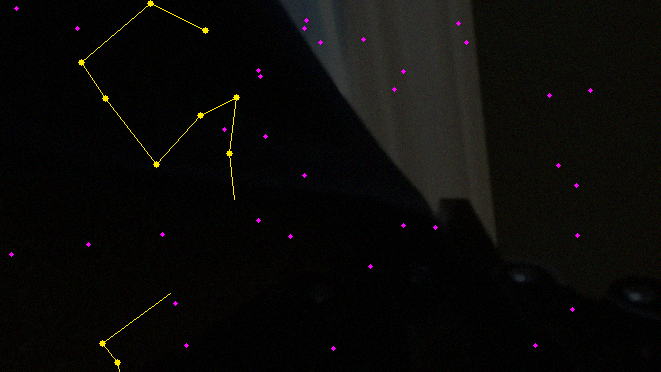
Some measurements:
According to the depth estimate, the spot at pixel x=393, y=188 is 17.2 cm from the camera.
